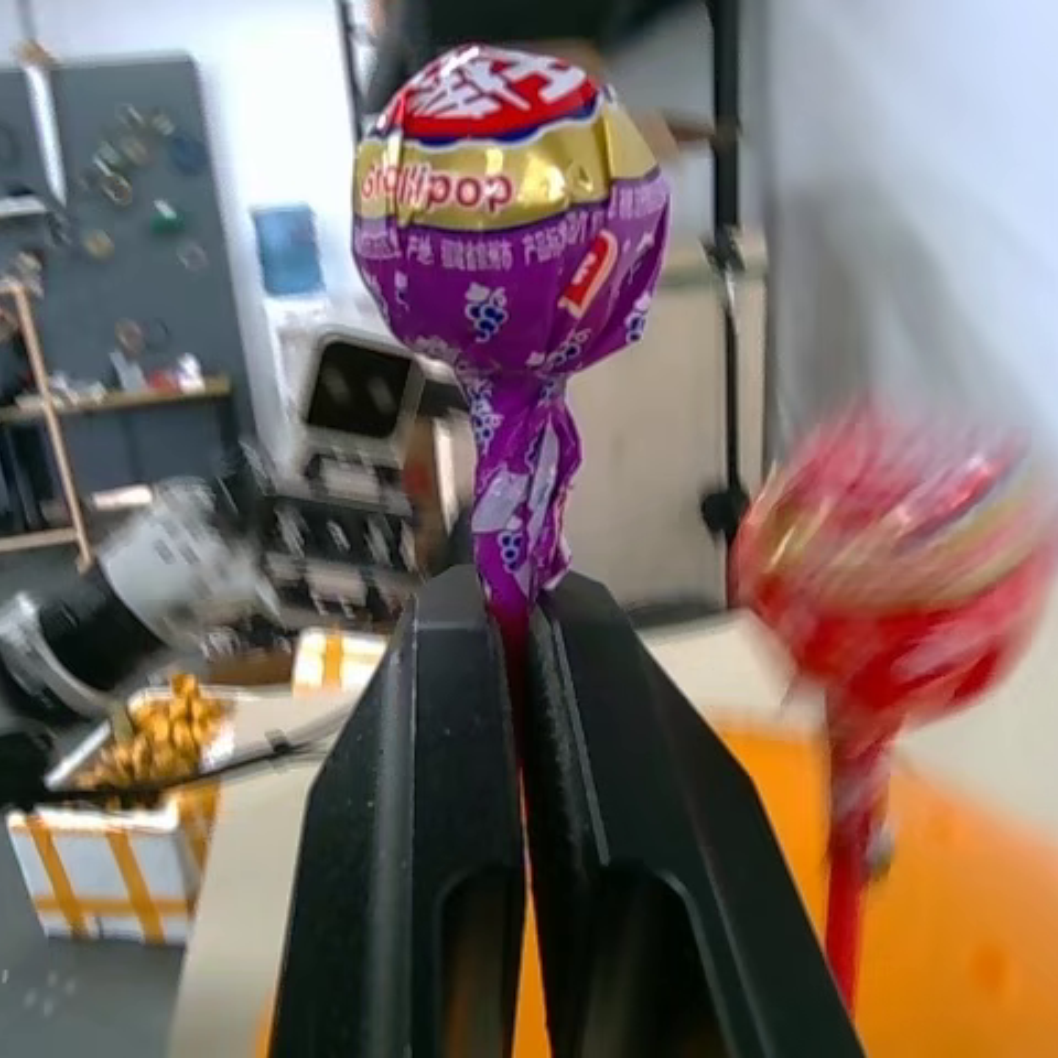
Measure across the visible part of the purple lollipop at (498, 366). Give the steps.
True size ≈ 5.9 cm
Edge pixels: (482, 585), (522, 48)
Apparent size = √((522 - 482)² + (585 - 48)²) = 538 px
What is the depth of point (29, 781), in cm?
34.8
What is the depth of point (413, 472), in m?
0.307
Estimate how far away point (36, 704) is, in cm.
34.6
